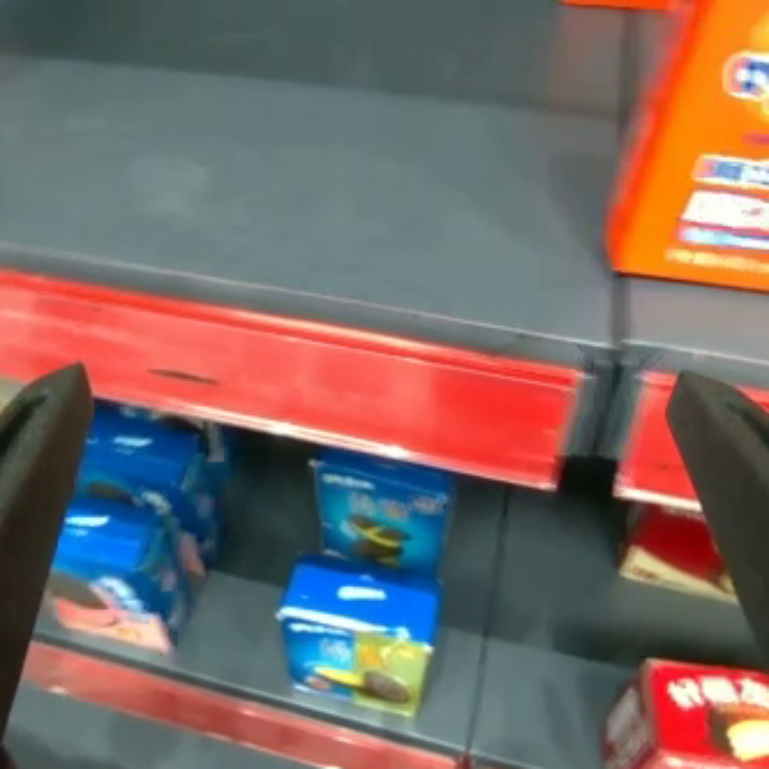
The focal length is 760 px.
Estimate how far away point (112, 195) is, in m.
0.29
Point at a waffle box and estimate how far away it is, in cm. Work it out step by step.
Pixel: (359, 613)
Edges: (278, 613), (433, 650)
Apparent span = √((433 − 278)² + (650 − 613)²) = 159 px
True span ≈ 10.0 cm
Distance from the camera = focal length × true span ÷ apparent span = 760 × 10.0 ÷ 159 = 47.8 cm
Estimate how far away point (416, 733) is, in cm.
54.6
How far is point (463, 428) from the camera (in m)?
0.25
